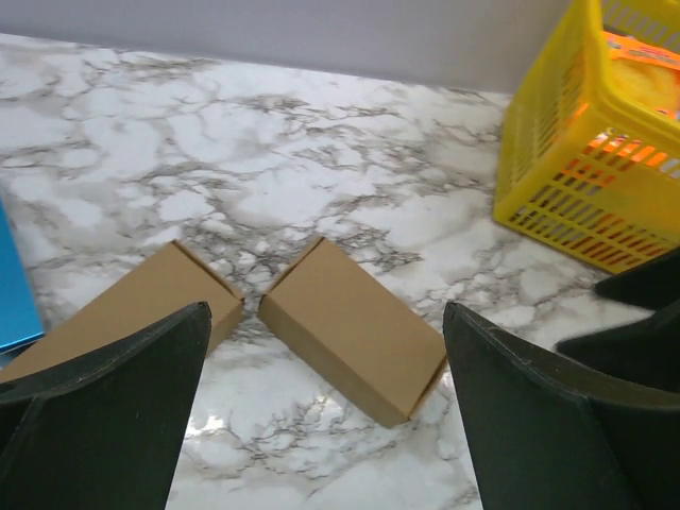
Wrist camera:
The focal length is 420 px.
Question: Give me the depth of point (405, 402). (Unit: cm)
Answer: 38.1cm

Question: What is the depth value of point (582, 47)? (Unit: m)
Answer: 0.455m

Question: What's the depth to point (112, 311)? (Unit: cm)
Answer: 34.7cm

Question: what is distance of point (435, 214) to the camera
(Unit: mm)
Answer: 572mm

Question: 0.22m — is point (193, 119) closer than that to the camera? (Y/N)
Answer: N

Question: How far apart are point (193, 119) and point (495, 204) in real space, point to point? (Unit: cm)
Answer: 42.5cm

